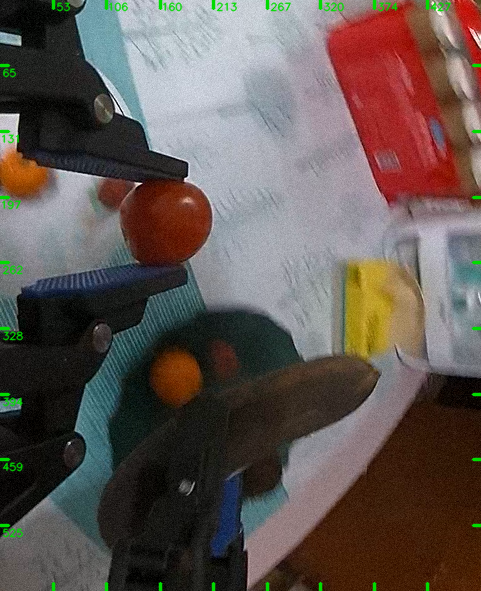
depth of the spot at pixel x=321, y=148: 46 centimeters
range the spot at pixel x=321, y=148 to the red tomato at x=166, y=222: 41 centimeters
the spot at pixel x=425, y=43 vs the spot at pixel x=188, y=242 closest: the spot at pixel x=188, y=242
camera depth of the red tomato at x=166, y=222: 11 centimeters
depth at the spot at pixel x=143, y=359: 31 centimeters
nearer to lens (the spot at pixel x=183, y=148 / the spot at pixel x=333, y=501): the spot at pixel x=183, y=148
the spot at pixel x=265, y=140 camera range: 40 centimeters
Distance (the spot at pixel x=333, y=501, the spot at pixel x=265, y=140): 56 centimeters
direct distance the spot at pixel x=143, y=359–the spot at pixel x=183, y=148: 19 centimeters
